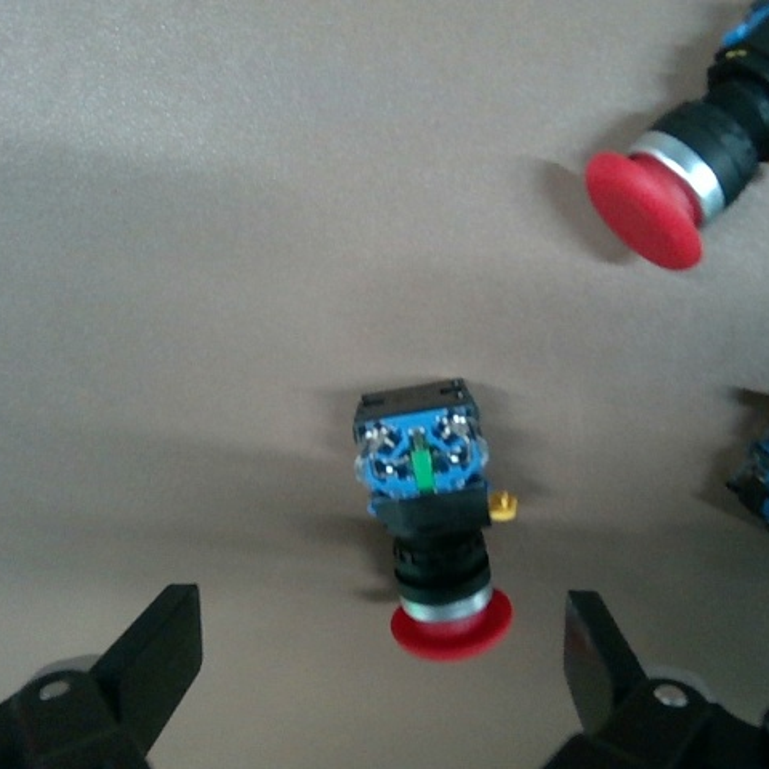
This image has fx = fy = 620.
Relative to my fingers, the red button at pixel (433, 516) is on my right.
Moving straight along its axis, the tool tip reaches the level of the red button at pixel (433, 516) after 1.3 centimetres.
